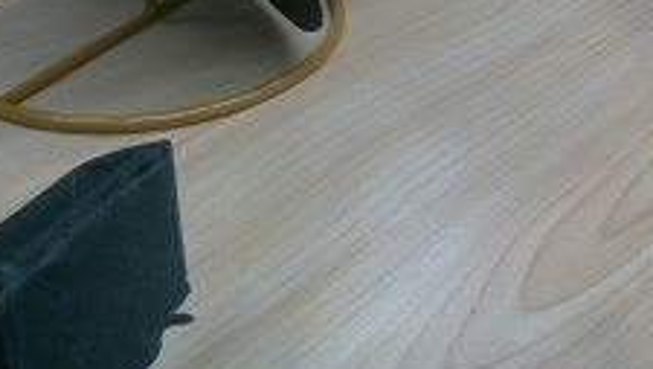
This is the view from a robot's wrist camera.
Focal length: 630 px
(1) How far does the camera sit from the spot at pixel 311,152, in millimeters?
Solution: Approximately 210 millimeters
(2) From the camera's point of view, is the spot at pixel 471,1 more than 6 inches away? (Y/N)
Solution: Y
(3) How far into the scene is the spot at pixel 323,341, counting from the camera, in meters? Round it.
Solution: Approximately 0.16 meters
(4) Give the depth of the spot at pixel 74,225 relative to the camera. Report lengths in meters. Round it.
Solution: Approximately 0.07 meters
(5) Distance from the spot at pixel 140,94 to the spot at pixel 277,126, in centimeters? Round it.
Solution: Approximately 5 centimeters
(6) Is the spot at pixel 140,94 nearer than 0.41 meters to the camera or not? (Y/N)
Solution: Y
